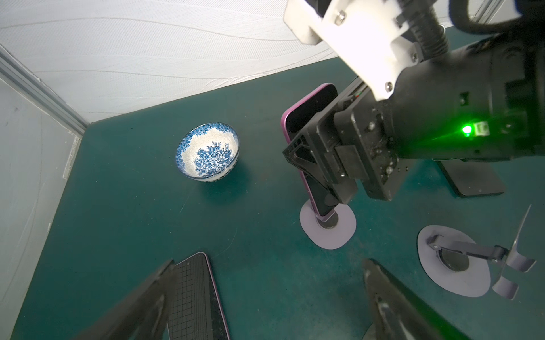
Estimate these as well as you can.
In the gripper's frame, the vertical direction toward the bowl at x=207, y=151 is down.
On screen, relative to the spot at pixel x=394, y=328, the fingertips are higher.
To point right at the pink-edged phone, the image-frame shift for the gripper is up.
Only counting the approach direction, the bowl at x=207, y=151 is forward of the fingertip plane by 0.303 metres.
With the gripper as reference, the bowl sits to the left.
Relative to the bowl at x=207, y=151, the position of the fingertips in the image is lower.
